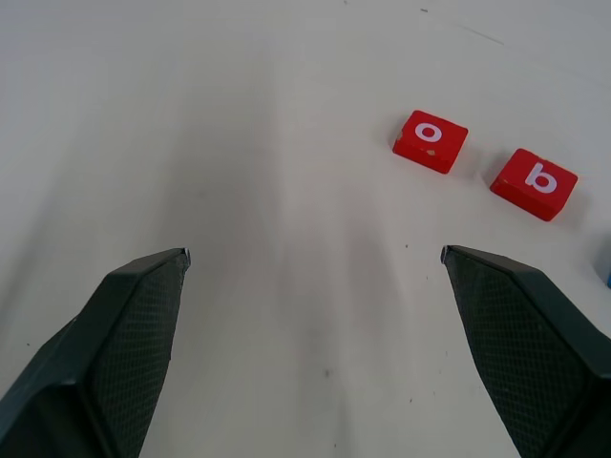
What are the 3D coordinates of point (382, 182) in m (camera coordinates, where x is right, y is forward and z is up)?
(0.044, 0.202, 0.025)

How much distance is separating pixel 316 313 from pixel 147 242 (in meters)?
0.084

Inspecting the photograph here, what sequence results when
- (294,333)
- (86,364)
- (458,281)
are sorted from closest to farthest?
(86,364) < (458,281) < (294,333)

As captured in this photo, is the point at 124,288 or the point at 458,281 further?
the point at 458,281

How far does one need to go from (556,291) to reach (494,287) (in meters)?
0.011

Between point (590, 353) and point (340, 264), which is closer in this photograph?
point (590, 353)

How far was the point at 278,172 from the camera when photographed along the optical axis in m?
0.205

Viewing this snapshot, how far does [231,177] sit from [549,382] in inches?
6.60

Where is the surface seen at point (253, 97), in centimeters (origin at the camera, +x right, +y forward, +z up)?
(-2.9, 23.2, 8.1)

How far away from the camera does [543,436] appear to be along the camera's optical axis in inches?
2.56

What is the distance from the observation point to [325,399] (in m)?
0.145

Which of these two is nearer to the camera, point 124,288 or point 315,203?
point 124,288

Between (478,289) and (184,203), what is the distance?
0.146 m

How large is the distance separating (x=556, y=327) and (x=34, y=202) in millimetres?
211

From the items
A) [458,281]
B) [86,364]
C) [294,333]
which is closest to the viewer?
[86,364]

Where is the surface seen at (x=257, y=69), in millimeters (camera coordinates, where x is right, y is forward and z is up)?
(-28, 246, 105)

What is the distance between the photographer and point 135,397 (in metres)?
0.070

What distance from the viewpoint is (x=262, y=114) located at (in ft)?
0.739

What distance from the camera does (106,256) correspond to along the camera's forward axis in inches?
6.62

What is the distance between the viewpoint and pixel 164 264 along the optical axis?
0.088 m

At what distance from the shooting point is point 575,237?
0.187 m

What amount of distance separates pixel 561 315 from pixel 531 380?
14 millimetres

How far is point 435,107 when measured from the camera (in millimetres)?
234
